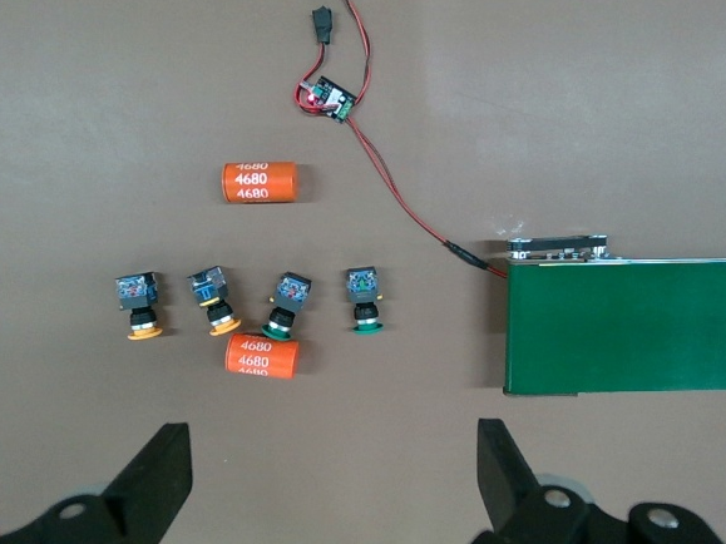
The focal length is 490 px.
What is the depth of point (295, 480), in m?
0.64
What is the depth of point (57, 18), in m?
0.56
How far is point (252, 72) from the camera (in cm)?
56.9
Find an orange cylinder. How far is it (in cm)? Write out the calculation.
Location: (258, 181)
Edges: (222, 182), (297, 182)
Size in pixels = 297 - 222 = 75 px
Actual size ≈ 8.4 cm
Depth = focal length · actual size / size in pixels = 490 · 8.4 / 75 = 54.9 cm
